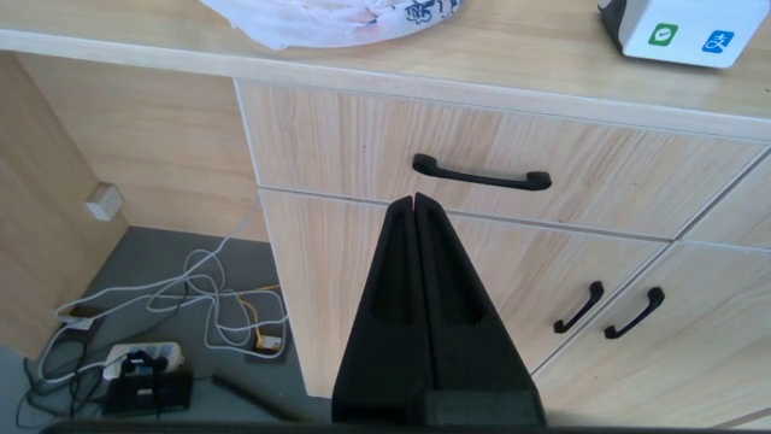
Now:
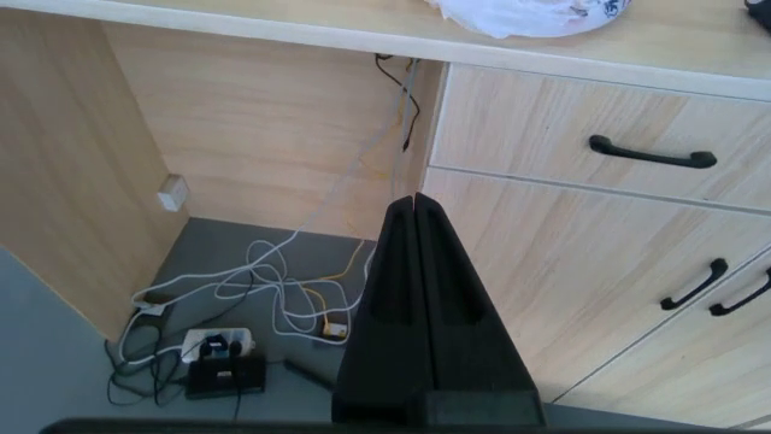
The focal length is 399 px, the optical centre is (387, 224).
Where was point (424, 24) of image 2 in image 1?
[214, 33]
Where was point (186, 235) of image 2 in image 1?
[123, 245]
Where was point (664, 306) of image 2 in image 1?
[557, 329]
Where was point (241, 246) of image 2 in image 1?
[181, 256]
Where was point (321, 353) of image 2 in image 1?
[252, 368]
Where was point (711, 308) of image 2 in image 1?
[605, 330]
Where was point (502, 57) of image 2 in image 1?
[286, 70]
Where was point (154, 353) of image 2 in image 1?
[75, 371]
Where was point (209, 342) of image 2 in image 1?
[129, 359]
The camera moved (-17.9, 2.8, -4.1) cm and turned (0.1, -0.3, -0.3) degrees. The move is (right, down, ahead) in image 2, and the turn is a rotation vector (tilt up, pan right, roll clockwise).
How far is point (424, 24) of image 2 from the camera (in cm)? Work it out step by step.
Match in image 1: (214, 33)
Lens distortion: small
With the camera's turn undone = (214, 33) rotated by (-0.1, 0.3, 0.3) degrees = (218, 33)
Disparity in x = 218 − 424 = -206 px
Pixels from centre = 218 − 387 = -169 px
Depth = (focal length × move right − pixels from centre × move ahead) / disparity = (399 × (-17.9) − (-169) × (-4.1)) / (-206) = (-7142.1 − 692.9) / (-206) = -7835 / (-206) = 38.0 cm
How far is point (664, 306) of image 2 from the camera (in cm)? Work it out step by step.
Match in image 1: (557, 329)
Lens distortion: small
With the camera's turn undone = (557, 329) rotated by (-0.1, 0.3, 0.3) degrees = (559, 331)
Disparity in x = 559 − 664 = -105 px
Pixels from centre = 559 − 387 = 172 px
Depth = (focal length × move right − pixels from centre × move ahead) / disparity = (399 × (-17.9) − 172 × (-4.1)) / (-105) = (-7142.1 − (-705.2)) / (-105) = -6436.9 / (-105) = 61.3 cm
